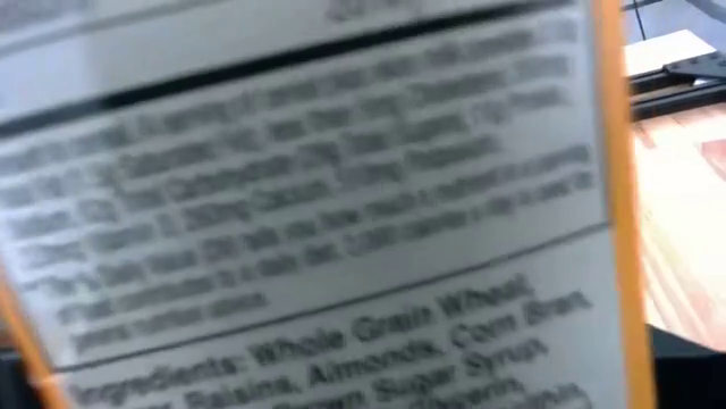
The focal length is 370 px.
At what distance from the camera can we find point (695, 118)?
443 mm

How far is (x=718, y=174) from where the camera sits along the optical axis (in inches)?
15.14

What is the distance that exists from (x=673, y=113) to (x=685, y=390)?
56.2 centimetres

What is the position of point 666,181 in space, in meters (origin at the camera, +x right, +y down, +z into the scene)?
(0.336, -0.030, 0.400)

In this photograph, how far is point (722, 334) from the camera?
0.29 meters

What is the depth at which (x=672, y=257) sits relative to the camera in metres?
0.35

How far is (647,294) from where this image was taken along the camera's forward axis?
33.2 cm

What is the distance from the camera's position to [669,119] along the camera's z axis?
45.7 cm

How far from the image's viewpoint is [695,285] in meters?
0.32

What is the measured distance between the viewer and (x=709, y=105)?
0.45 meters

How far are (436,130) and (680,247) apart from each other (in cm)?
44.1

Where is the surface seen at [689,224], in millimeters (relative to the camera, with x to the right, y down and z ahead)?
(325, 16, 361)

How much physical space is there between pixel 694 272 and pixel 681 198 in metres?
0.09

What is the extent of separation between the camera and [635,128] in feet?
1.54

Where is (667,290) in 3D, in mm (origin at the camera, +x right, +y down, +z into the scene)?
(276, 74, 328)
